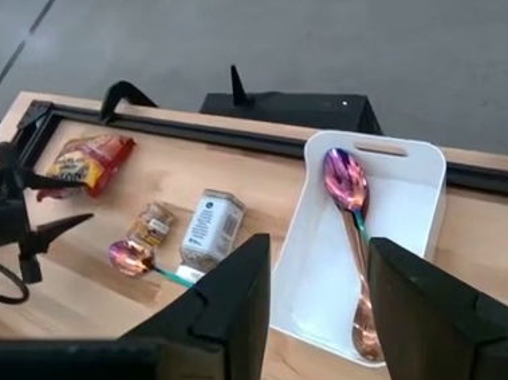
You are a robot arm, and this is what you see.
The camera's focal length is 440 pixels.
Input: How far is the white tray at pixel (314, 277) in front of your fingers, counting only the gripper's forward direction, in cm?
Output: About 29.8 centimetres
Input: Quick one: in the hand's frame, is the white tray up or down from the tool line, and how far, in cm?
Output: Down by 20.1 centimetres
